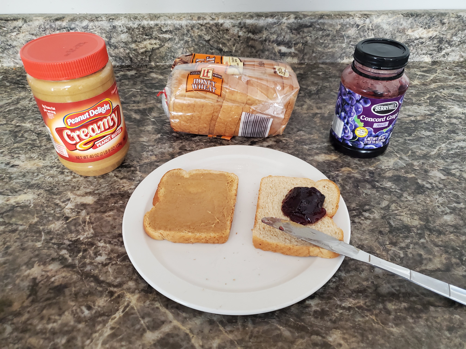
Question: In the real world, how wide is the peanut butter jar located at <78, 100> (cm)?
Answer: 9.5

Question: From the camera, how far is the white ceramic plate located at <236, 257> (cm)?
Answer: 48.9

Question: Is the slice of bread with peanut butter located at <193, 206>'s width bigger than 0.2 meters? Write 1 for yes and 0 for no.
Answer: 0

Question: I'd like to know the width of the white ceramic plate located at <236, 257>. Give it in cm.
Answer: 25.1

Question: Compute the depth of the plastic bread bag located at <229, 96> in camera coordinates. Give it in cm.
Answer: 61.7

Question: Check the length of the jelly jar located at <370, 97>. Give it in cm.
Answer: 15.8

